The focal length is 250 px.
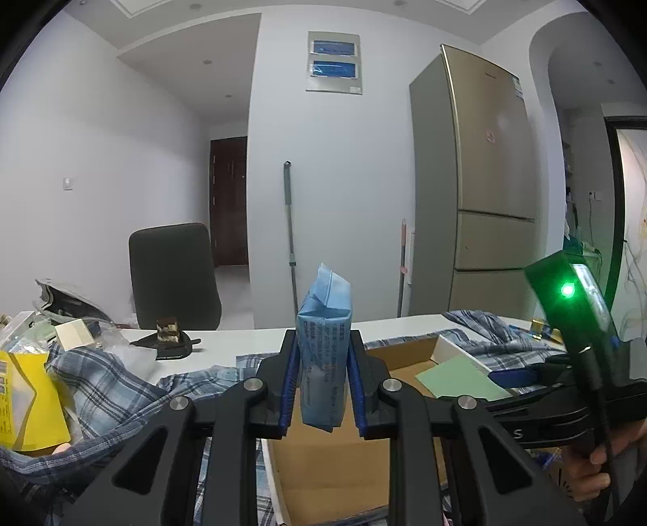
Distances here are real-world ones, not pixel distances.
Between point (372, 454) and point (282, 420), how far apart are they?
168 mm

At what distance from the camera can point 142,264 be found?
0.78 metres

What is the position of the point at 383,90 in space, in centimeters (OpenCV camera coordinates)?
(36.2, -109.7, 116.4)

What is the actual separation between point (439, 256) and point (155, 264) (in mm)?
1243

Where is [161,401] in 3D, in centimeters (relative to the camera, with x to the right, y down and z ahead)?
(-16.4, 13.1, 18.8)

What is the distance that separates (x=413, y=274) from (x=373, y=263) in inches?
10.34

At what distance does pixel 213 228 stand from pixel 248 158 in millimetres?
2941

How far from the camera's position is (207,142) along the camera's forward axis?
3.38m

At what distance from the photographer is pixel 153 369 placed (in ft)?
0.89

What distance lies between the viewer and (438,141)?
38.29 inches

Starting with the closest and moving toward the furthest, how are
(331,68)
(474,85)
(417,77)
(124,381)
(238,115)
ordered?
(124,381) → (474,85) → (417,77) → (331,68) → (238,115)

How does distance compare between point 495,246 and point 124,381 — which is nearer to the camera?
point 124,381

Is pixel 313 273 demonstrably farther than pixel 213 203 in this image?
No

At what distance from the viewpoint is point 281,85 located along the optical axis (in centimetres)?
112.7

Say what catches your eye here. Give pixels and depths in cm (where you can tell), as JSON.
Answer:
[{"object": "yellow bag", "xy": [28, 401]}, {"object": "gold-toned refrigerator", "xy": [481, 190], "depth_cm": 85.4}]

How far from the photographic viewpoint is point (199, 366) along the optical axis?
1.013 feet

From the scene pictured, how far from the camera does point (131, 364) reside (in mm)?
220

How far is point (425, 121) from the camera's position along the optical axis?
3.463 feet
